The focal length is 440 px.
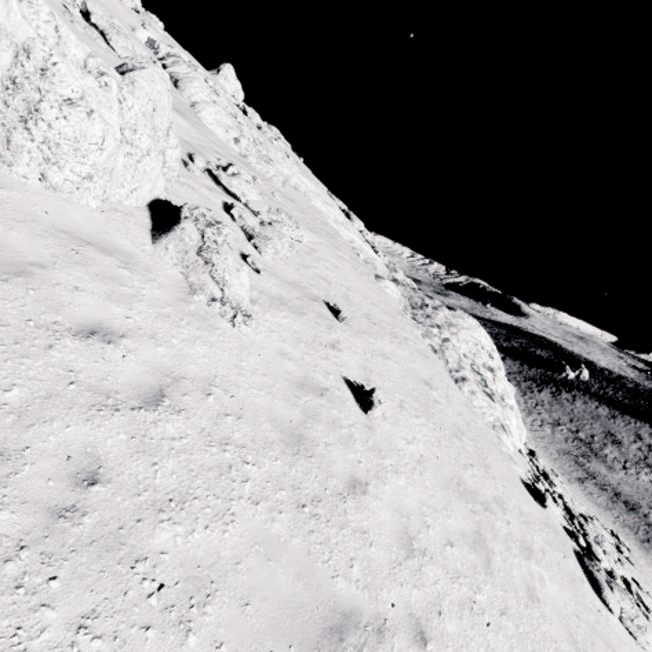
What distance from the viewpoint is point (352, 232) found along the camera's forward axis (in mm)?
24618

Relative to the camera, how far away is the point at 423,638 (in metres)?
5.24

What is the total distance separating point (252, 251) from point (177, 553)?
8.47m

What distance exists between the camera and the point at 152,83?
29.2 ft

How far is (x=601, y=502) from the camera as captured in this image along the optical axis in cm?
4042

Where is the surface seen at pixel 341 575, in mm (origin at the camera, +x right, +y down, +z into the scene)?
(179, 2936, 5123)

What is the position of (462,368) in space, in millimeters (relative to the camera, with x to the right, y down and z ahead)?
(5624, 1777, 18146)

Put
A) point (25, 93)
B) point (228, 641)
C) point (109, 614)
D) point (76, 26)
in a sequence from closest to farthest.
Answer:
1. point (109, 614)
2. point (228, 641)
3. point (25, 93)
4. point (76, 26)

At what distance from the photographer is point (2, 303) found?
485 centimetres

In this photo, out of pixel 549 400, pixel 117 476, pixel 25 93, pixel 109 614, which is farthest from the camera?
pixel 549 400

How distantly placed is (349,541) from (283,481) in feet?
3.80

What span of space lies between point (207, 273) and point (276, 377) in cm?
232

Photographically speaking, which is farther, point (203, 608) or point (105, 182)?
point (105, 182)

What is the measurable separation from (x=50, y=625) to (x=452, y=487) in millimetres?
7706

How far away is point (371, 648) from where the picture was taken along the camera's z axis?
4.62 metres

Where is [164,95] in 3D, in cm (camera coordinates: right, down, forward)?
(-335, -477, 926)

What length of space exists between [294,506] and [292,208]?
1476 centimetres

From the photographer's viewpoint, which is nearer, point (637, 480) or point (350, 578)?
point (350, 578)

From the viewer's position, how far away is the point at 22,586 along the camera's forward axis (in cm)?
308

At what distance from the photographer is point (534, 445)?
157ft

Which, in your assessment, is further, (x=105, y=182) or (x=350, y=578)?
(x=105, y=182)

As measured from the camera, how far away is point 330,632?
174 inches

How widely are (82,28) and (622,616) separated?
23.8 meters
